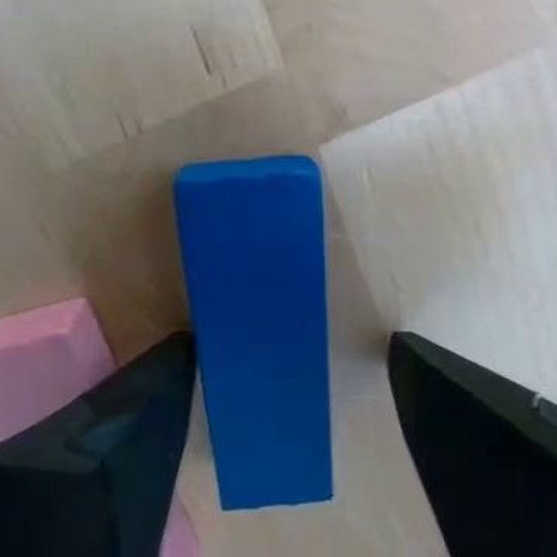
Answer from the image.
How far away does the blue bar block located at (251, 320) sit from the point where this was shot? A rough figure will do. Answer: 0.09 m.
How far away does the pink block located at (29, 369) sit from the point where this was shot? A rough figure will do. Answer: 0.09 m.
